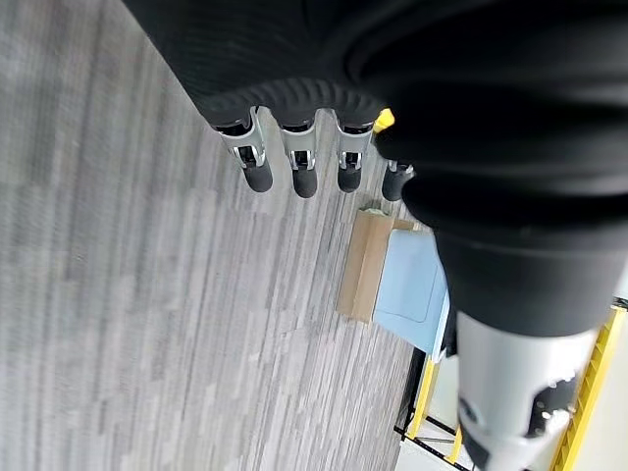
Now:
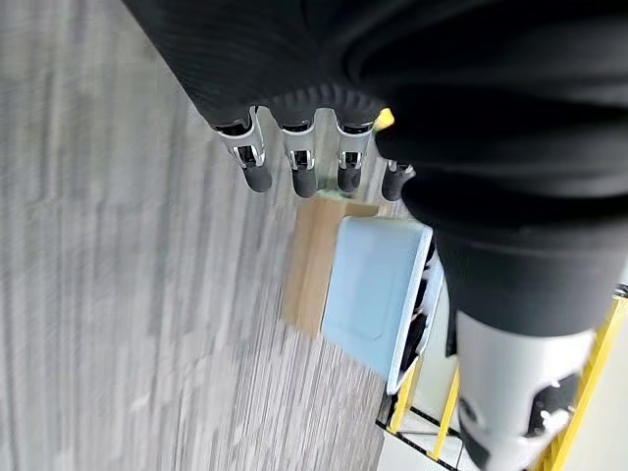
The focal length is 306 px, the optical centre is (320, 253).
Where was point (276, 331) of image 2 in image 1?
[332, 319]
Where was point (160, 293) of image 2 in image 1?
[274, 277]
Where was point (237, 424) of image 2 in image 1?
[302, 394]
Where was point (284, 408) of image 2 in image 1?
[331, 390]
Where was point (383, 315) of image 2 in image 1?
[426, 303]
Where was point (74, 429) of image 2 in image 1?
[220, 368]
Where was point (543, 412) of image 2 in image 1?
on the gripper
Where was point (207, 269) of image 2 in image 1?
[300, 263]
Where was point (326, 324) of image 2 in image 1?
[377, 312]
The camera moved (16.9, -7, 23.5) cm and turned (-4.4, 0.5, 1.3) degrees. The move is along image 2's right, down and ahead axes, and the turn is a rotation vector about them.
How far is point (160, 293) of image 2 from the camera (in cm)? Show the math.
In image 1: (274, 277)
Lens distortion: small
Corrected for the turn = (274, 277) rotated by (4.4, -0.5, -1.3) degrees = (272, 255)
Shift in x = 272 - 160 = 112 px
Pixels from centre = 272 - 320 = -48 px
Depth = (focal length * move right - pixels from centre * move ahead) / shift = (306 * 16.9 - (-48) * 23.5) / 112 = (5171.4 - (-1128)) / 112 = 6299.4 / 112 = 56.2 cm
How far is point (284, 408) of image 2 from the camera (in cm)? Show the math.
In image 1: (331, 390)
Lens distortion: small
Corrected for the turn = (331, 390) rotated by (4.4, -0.5, -1.3) degrees = (331, 362)
Shift in x = 331 - 284 = 47 px
Pixels from centre = 331 - 320 = 11 px
Depth = (focal length * move right - pixels from centre * move ahead) / shift = (306 * 16.9 - 11 * 23.5) / 47 = (5171.4 - 258.5) / 47 = 4912.9 / 47 = 104.5 cm
